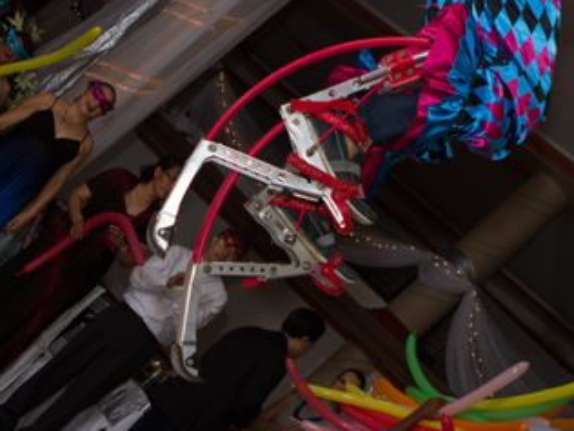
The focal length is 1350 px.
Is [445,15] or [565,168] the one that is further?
[565,168]

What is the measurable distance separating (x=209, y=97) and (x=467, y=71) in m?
3.77

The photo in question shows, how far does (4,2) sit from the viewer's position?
446 centimetres

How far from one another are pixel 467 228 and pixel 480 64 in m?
4.34

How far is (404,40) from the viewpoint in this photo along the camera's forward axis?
2714mm

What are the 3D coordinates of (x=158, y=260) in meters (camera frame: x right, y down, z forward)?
(-0.42, 0.15, 4.49)

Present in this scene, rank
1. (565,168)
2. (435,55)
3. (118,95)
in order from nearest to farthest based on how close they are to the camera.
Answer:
(435,55) < (118,95) < (565,168)

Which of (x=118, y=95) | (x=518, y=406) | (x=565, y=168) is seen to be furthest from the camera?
(x=565, y=168)

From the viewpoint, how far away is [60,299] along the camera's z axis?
487 centimetres

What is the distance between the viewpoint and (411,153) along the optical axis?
2.79m

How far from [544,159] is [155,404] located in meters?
1.98

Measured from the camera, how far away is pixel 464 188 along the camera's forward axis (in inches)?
266

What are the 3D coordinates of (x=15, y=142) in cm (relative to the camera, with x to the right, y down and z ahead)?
(-87, -23, 437)

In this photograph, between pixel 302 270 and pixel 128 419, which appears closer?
pixel 302 270

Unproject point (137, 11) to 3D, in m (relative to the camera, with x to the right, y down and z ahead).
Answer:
(-0.50, -0.68, 4.50)

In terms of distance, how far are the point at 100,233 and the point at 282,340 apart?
2.50ft

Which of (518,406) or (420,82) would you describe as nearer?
(420,82)

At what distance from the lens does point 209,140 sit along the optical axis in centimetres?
273

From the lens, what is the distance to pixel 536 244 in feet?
21.1

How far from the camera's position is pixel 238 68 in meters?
7.27

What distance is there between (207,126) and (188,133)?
160mm

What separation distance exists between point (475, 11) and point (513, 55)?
123 millimetres

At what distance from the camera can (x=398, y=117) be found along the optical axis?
271 centimetres
